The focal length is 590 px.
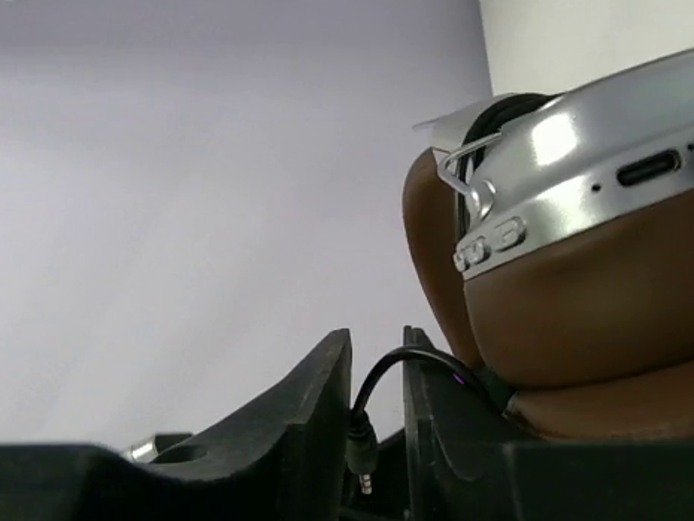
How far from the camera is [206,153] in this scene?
77.8cm

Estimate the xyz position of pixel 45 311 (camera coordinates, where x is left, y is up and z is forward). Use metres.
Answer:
(0.368, -0.062, 0.750)

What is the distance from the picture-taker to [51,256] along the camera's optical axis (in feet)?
2.49

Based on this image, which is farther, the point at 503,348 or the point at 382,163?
the point at 382,163

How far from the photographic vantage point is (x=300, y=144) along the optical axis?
2.542 feet

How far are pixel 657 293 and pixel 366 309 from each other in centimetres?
63.9

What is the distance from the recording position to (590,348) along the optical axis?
4.20 inches

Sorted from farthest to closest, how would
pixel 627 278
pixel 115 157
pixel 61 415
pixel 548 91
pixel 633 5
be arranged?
pixel 115 157
pixel 61 415
pixel 548 91
pixel 633 5
pixel 627 278

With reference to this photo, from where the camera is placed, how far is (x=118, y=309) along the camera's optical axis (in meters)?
0.75

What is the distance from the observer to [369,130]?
0.77 meters

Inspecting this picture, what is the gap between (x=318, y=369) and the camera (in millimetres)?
115

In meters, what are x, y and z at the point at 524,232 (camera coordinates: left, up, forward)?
(-0.035, 0.006, 0.113)

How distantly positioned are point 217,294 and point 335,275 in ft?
0.48

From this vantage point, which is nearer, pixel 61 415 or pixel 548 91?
pixel 548 91

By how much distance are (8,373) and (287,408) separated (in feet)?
2.51

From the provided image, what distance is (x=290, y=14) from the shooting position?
805mm

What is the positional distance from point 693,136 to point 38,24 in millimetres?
900

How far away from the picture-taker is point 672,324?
0.324 feet

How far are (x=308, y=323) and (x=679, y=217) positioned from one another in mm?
652

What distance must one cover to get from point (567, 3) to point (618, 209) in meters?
0.42

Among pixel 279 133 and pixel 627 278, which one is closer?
pixel 627 278

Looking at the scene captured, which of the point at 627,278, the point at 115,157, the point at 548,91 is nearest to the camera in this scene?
the point at 627,278

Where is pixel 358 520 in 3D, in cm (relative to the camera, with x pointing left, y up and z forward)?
(-0.5, -9.7, 21.8)
